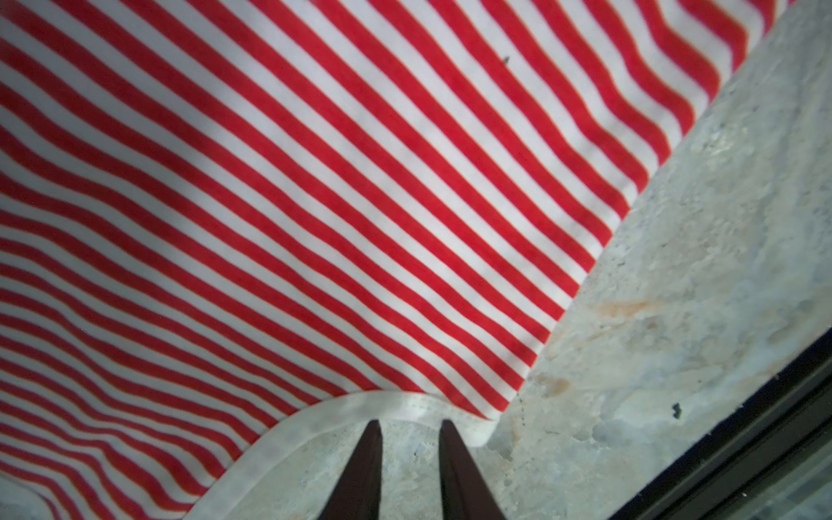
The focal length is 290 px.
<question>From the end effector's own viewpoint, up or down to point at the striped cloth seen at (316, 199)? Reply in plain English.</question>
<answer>Shift up, then it points at the striped cloth.</answer>
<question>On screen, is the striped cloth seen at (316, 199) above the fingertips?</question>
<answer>Yes.</answer>
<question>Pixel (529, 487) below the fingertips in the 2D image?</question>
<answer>Yes.</answer>
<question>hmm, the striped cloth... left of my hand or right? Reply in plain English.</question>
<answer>I'd say left.</answer>
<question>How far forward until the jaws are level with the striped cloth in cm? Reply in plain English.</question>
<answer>About 2.7cm along the axis.</answer>
